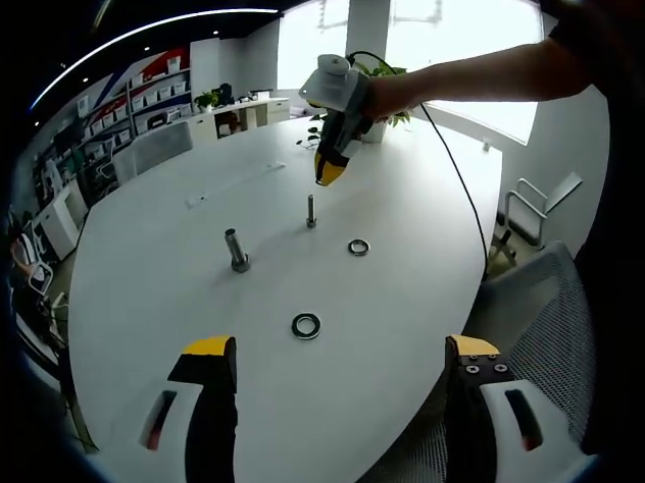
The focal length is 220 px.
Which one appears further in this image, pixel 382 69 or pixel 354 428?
pixel 382 69

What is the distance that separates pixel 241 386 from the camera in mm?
185

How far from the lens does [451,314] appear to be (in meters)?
0.248

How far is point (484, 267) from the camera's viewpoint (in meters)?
0.309

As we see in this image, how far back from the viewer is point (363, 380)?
19.4cm

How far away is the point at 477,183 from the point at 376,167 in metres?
0.369

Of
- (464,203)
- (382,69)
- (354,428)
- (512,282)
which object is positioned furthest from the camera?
(382,69)

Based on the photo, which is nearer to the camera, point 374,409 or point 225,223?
point 374,409

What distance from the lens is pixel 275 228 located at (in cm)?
38.3

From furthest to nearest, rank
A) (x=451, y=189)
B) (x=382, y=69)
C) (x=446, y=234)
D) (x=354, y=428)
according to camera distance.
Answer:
(x=382, y=69), (x=451, y=189), (x=446, y=234), (x=354, y=428)

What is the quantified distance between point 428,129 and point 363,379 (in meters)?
1.544

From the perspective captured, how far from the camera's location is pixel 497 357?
6.6 cm

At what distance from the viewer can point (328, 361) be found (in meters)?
0.213

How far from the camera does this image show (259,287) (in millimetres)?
288

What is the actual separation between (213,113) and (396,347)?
3.158 meters

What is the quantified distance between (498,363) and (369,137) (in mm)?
878

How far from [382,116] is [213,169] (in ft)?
1.867

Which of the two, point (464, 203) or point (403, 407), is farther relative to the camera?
point (464, 203)

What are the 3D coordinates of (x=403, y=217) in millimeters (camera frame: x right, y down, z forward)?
(163, -49, 412)

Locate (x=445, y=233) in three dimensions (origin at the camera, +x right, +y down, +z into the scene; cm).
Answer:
(24.2, -1.6, 37.7)

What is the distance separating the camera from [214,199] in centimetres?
47.3

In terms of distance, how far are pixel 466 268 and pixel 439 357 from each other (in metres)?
0.177

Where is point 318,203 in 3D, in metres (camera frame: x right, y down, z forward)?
(-0.008, -0.080, 0.446)
